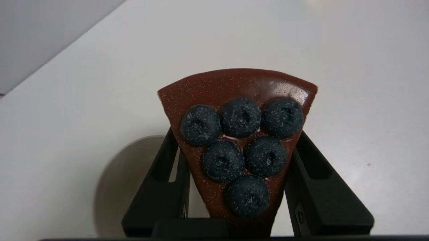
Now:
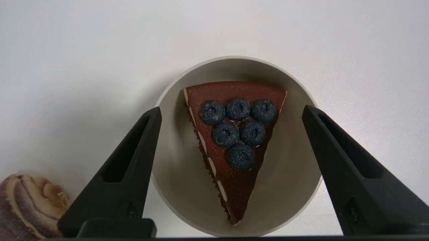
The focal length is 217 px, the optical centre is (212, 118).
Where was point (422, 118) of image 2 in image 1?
[329, 144]
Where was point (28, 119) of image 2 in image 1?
[19, 204]
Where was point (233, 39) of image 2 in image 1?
hidden
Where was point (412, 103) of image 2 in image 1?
[319, 133]
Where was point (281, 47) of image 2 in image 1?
hidden
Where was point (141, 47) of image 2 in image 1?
[103, 129]
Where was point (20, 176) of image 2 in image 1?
out of view
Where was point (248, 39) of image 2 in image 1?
hidden
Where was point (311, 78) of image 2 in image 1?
hidden
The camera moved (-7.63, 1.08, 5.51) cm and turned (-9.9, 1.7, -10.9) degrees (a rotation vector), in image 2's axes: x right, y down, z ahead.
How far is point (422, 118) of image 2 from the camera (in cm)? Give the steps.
Match in image 1: (329, 144)
Lens distortion: small
Without the rotation = (329, 144) rotated by (9.9, -1.7, 10.9) degrees = (316, 127)
Parallax in x = 316 - 422 = -106 px
Pixels from centre = 316 - 212 = 104 px
Depth = (focal length * move right - pixels from centre * move ahead) / parallax = (217 * (-7.63) - 104 * 5.51) / (-106) = (-1655.71 - 573.04) / (-106) = -2228.75 / (-106) = 21.0 cm
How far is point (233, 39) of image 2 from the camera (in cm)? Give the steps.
Match in image 1: hidden, so can't triangulate
Depth ≈ 22.3 cm
